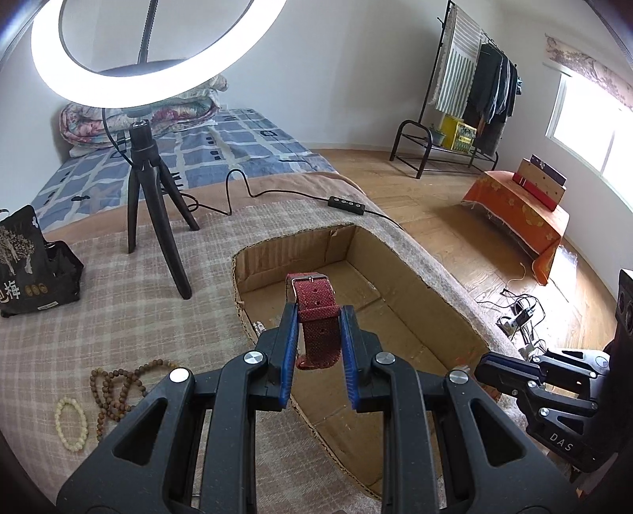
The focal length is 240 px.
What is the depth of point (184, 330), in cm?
22.3
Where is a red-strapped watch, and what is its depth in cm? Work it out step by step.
Location: (313, 290)
Edge pixels: (310, 272), (322, 368)
Span in pixels = √((322 - 310)² + (368 - 272)²) = 97 px
Actual span ≈ 4.9 cm
Distance = focal length · actual span / span in pixels = 240 · 4.9 / 97 = 12.1 cm
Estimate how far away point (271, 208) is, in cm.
41.5
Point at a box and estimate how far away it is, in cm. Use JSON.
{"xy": [460, 134], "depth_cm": 164.4}
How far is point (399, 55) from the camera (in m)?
1.395
